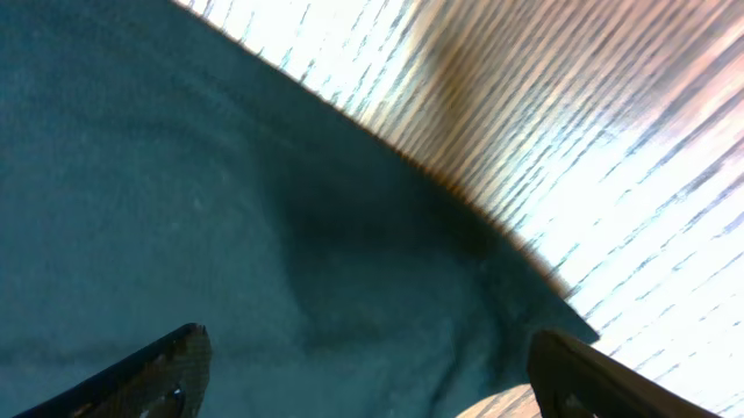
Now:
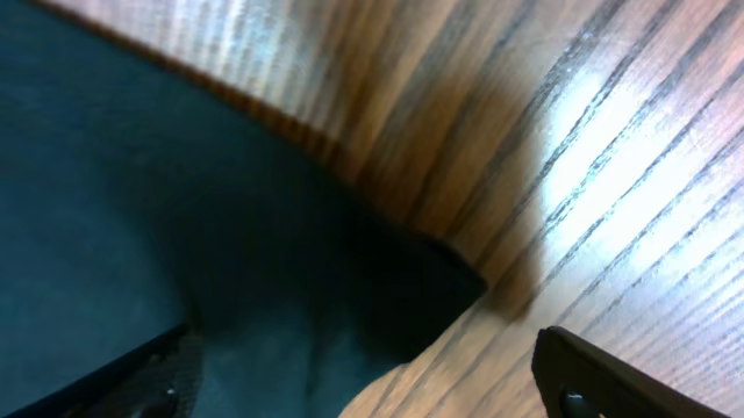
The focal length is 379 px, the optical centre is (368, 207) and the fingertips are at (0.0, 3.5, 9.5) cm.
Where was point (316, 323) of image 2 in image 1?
[459, 347]
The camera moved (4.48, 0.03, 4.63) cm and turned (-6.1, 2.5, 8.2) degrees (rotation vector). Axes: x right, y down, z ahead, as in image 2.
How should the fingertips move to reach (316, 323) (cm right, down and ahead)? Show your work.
Match in image 1: (459, 347)
Lens distortion: small
With the camera's turn undone = (459, 347) rotated by (6.1, -2.5, -8.2) degrees = (455, 289)
Disparity in x = 455 - 316 = 139 px
Pixels from centre = 455 - 368 = 87 px
Depth = (focal length · move right - pixels from centre · move ahead) / disparity = (379 · 4.48 - 87 · 4.63) / 139 = (1697.92 - 402.81) / 139 = 1295.11 / 139 = 9.3 cm
Right of the camera = (x - centre x) · depth / focal length = (316 - 368) · 9.3 / 379 = -1.3 cm
Down from the camera = (y - centre y) · depth / focal length = (323 - 207) · 9.3 / 379 = 2.8 cm
Offset = (right, down, depth) - fingertips = (-1.3, 2.8, 9.3) - (0.0, 3.5, 9.5) = (-1.3, -0.7, -0.2) cm
Would closing now pinch that exact spot? yes
